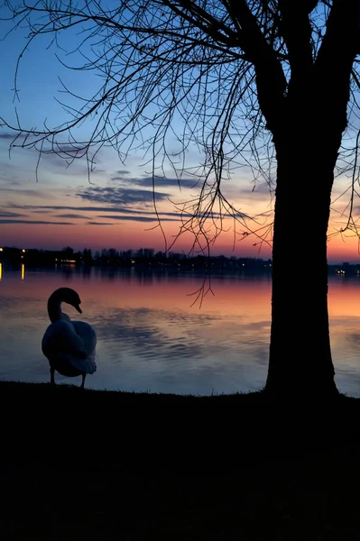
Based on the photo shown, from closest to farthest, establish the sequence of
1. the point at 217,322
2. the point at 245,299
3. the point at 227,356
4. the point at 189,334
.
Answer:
the point at 227,356 → the point at 189,334 → the point at 217,322 → the point at 245,299

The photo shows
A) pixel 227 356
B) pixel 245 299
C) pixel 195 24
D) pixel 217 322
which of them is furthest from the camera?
pixel 245 299

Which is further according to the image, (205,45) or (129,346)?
(129,346)

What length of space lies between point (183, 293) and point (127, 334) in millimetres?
24025

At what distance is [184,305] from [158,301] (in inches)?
113

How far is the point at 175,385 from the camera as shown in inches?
544

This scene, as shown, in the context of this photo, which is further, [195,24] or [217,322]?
[217,322]

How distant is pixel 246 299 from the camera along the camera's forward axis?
42344 mm

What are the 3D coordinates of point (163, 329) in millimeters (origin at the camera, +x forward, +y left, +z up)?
(23797, 723, -2632)

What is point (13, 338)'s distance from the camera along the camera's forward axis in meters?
19.4

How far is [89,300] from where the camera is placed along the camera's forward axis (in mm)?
35500

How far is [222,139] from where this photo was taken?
6.29 metres

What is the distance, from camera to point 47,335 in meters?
7.59

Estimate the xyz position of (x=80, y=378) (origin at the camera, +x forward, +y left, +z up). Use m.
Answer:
(13.94, 2.59, -2.81)

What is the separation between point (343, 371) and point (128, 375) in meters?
6.37

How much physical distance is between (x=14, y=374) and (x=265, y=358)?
8329mm

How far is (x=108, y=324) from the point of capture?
24.5m

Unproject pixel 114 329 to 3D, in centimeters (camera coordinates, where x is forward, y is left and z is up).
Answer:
(2297, 283, -254)

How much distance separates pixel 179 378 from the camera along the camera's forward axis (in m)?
14.7

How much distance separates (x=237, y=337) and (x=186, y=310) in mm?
9623

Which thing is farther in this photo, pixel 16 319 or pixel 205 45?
pixel 16 319

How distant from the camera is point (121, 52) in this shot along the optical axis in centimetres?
632

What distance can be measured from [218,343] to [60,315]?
12.9m
